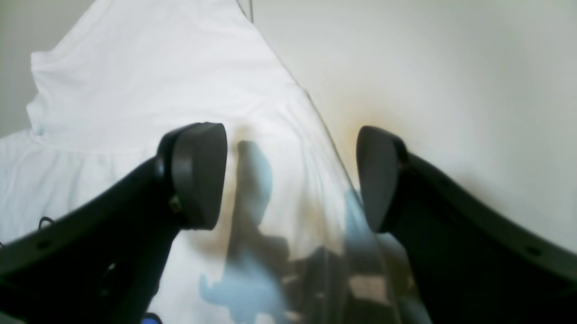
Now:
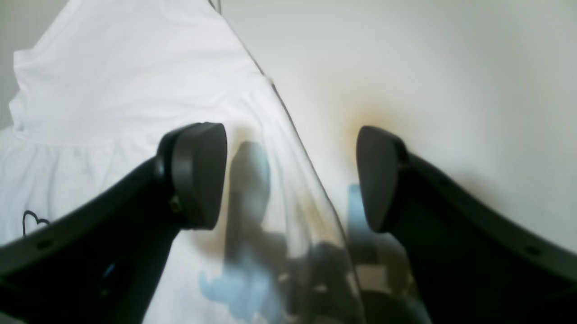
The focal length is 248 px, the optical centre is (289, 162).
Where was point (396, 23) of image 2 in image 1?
[442, 38]
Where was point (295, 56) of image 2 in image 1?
[333, 69]
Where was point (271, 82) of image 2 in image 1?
[307, 93]
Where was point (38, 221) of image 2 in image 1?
hidden
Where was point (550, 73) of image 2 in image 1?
out of view
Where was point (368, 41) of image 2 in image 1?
[412, 56]
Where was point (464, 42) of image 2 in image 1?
[514, 60]
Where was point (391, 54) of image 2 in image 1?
[435, 69]
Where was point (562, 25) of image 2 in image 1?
out of view
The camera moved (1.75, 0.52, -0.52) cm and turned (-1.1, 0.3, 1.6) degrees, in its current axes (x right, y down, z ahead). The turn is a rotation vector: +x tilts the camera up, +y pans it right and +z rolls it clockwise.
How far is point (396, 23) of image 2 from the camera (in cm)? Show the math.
Same point in image 1: (442, 38)
Lens distortion: small
Corrected for the turn = (442, 38) rotated by (1.1, -0.3, -1.6) degrees = (438, 28)
Parallax in x = 438 − 396 = 42 px
Pixels from centre = 438 − 289 = 149 px
Depth = (focal length × move right − pixels from centre × move ahead) / parallax = (248 × 1.75 − 149 × (-0.52)) / 42 = (434 − (-77.48)) / 42 = 511.48 / 42 = 12.2 cm
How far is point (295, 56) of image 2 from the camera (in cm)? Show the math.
Same point in image 1: (333, 69)
Lens distortion: small
Corrected for the turn = (333, 69) rotated by (1.1, -0.3, -1.6) degrees = (329, 62)
Parallax in x = 329 − 295 = 34 px
Pixels from centre = 329 − 289 = 40 px
Depth = (focal length × move right − pixels from centre × move ahead) / parallax = (248 × 1.75 − 40 × (-0.52)) / 34 = (434 − (-20.8)) / 34 = 454.8 / 34 = 13.4 cm
